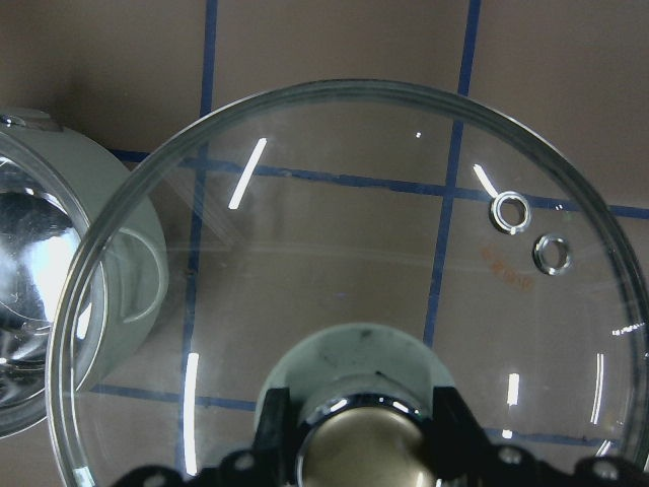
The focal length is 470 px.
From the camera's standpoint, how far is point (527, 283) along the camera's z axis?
44.0 centimetres

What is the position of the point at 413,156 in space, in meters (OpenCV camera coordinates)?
(0.080, -0.080, 0.436)

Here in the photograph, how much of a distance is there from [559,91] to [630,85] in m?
0.064

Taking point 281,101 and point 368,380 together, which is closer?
point 368,380

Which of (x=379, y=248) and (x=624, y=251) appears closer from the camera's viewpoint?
(x=624, y=251)

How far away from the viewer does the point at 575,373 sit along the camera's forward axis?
1.467ft

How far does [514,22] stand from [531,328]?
0.912 feet

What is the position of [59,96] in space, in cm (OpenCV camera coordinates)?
(-24.7, -13.6, 43.5)

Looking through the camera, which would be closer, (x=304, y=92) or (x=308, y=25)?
(x=304, y=92)

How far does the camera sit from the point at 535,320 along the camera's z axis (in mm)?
443

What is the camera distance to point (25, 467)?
1.603 ft

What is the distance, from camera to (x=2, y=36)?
42.8 centimetres

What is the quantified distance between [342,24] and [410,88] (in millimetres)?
260

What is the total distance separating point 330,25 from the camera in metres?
0.422

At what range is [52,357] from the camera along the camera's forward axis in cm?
19.1

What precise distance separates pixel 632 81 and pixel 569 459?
0.357m

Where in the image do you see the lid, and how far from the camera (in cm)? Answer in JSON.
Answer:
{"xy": [355, 273], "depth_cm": 45.0}

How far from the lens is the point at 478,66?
42.3 centimetres
